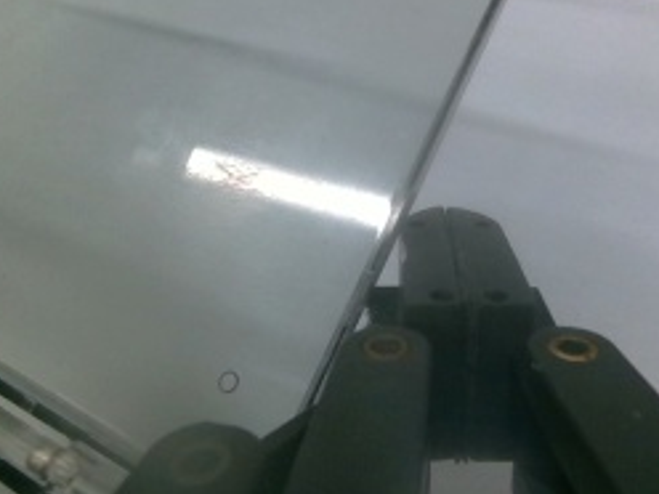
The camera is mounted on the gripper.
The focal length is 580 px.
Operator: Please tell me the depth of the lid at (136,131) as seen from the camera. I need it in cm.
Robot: 18.3
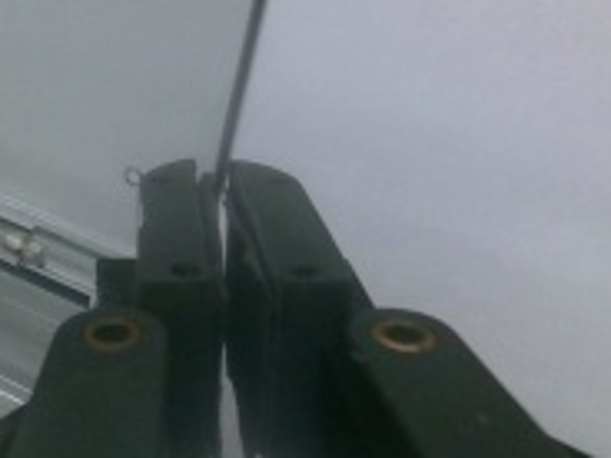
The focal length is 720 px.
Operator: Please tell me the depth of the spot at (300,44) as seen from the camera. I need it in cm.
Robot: 21.9
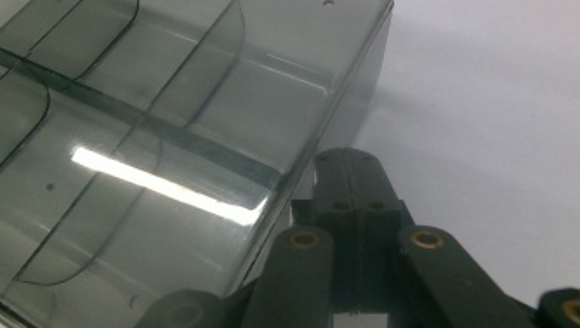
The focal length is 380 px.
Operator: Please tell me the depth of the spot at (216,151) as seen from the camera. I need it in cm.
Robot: 14.4
